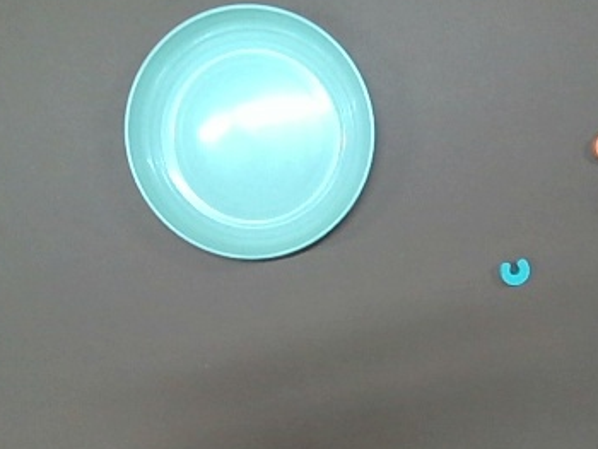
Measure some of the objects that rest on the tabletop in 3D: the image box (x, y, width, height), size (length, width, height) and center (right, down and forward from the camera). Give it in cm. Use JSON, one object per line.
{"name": "mint green plate", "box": [125, 5, 249, 254], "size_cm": [19.3, 19.3, 2.0], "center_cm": [-3.9, -7.2, 55.0]}

